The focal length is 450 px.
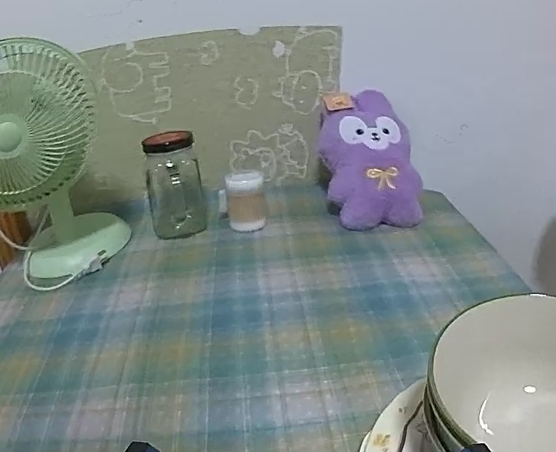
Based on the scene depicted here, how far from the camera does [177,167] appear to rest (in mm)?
584

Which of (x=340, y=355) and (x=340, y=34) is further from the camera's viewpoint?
(x=340, y=34)

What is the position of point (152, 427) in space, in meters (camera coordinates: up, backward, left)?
(-0.155, -0.322, 0.103)

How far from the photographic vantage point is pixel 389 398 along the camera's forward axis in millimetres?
336

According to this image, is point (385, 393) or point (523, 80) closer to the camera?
point (385, 393)

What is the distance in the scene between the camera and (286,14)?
0.64 metres

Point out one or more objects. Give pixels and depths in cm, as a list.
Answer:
- bowls (545, 393): 21.2 cm

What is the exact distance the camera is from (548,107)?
713 mm

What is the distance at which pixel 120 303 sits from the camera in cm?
48.9

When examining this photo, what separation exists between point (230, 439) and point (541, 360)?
0.23 metres

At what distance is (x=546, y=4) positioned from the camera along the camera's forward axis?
631 millimetres

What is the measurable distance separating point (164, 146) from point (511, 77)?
584mm

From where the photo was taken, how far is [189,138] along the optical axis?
0.59m

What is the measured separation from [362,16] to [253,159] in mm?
292

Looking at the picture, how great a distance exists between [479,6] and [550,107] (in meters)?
0.23

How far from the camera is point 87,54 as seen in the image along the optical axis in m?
0.64

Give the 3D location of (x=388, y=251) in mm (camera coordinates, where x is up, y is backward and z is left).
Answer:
(-30, -561, -140)

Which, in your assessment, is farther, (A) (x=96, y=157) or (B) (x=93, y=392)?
(A) (x=96, y=157)
